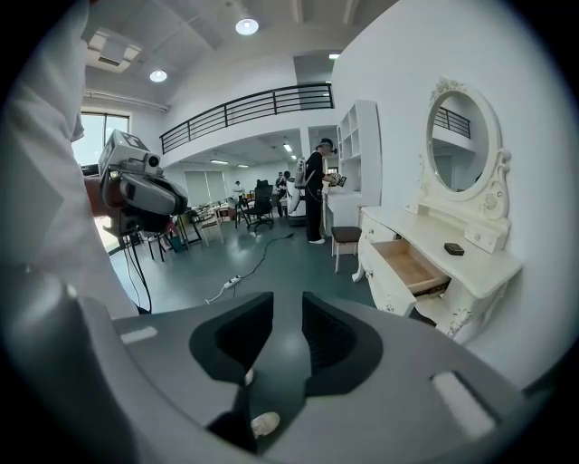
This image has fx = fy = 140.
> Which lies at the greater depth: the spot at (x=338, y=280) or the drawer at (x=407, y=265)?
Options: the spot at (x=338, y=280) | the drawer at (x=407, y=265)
the spot at (x=338, y=280)
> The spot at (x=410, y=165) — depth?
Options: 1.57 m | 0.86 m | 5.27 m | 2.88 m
0.86 m
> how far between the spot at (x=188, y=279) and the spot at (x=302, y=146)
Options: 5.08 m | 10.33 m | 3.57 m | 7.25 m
3.57 m
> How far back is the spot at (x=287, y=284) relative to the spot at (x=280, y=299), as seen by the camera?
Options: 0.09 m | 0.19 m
0.19 m
